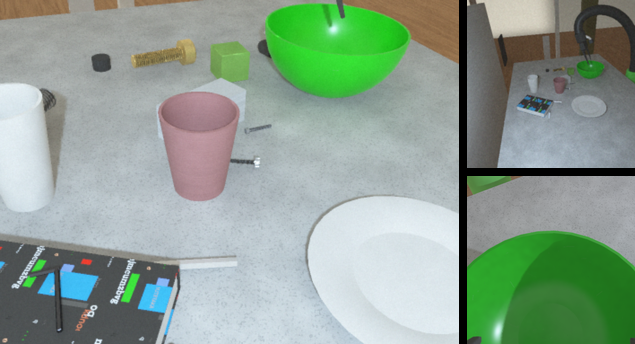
Operator: Please determine how far apart the bowl seen at <551, 295> and pixel <553, 196> are.
a) 32.5 cm
b) 9.0 cm
c) 4.7 cm
d) 17.1 cm
Robot: d
Operator: For the bowl seen at <551, 295> and pixel <485, 234>, which is farther from the camera?
a) pixel <485, 234>
b) the bowl seen at <551, 295>
Robot: a
Operator: Is pixel <553, 196> at a shallower depth than pixel <591, 302>?
a) Yes
b) No
Robot: b
